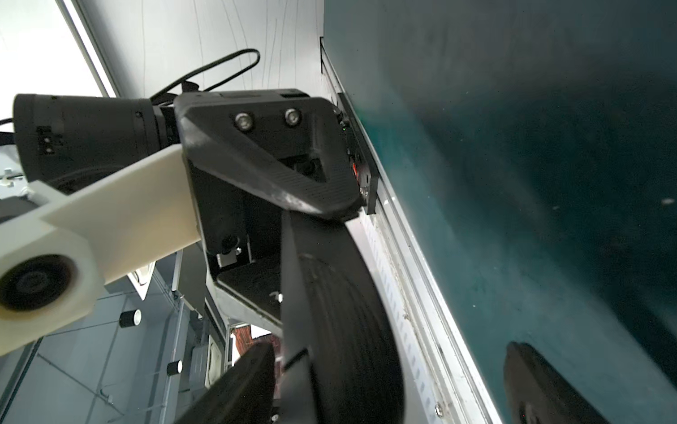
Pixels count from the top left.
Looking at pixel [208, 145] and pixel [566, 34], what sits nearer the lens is pixel [566, 34].
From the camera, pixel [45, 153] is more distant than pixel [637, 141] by 9.9 cm.
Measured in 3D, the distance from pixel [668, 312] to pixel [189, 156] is 16.9 cm.
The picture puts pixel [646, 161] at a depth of 7.3 cm.
